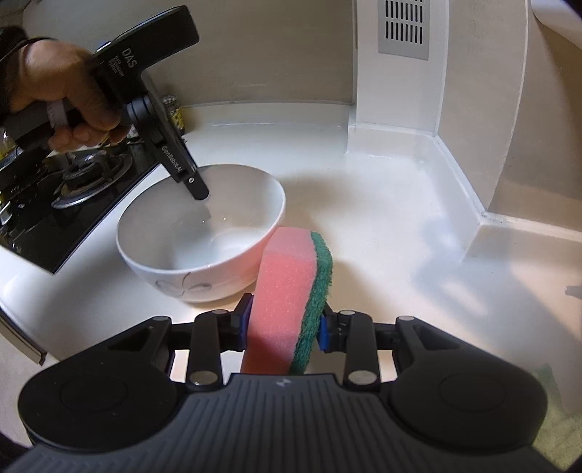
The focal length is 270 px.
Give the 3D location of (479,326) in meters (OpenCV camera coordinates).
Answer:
(0.181, 0.085, 0.191)

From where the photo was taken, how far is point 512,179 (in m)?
0.191

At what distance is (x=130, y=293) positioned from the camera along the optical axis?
251 millimetres

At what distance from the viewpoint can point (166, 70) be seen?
0.546m

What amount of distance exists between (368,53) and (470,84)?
168 mm

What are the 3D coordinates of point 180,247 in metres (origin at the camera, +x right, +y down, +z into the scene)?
(-0.111, 0.014, 0.279)

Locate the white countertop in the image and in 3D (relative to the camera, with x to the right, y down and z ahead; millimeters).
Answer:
(381, 218), at (120, -20, 318)

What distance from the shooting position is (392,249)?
27.8 centimetres

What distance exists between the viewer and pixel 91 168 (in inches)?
16.33

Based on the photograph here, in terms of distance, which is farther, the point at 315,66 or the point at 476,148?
the point at 315,66

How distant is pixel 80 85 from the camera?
0.130 meters

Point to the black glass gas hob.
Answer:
[73, 189]

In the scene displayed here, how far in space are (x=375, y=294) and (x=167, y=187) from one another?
0.777 ft

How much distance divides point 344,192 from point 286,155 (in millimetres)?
149

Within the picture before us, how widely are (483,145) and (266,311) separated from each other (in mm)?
288

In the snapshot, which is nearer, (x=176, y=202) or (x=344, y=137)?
(x=176, y=202)

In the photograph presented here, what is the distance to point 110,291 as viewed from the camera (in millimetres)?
251

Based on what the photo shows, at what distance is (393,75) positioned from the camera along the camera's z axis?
34.9 centimetres

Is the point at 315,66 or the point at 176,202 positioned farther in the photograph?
the point at 315,66
